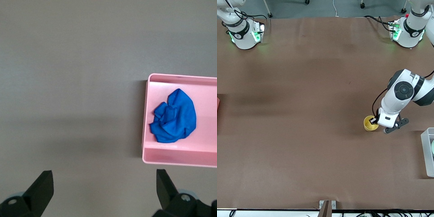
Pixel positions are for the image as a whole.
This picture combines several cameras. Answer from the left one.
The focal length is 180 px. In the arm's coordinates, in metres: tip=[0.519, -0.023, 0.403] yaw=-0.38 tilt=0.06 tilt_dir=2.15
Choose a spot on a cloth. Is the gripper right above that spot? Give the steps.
Cloth: pixel (174, 116)
Spot straight below the gripper: (117, 117)
Offset right in the image ≈ 0.171 m
Offset up in the image ≈ 0.006 m
Image right, in the arm's axes = (cos(yaw), sin(yaw)) = (cos(-0.38), sin(-0.38)) = (0.929, -0.371)
Image up, in the arm's axes = (-sin(yaw), cos(yaw)) = (0.371, 0.929)
Move = offset right × image right + offset up × image up = 0.171 × (0.929, -0.371) + 0.006 × (0.371, 0.929) = (0.161, -0.058) m
Goal = tip + move = (0.519, -0.023) + (0.161, -0.058) = (0.680, -0.081) m
Length of the move = √(0.161² + (-0.058)²) = 0.171 m
Lined up (within 0.02 m)? 0.171 ≥ 0.02, so no
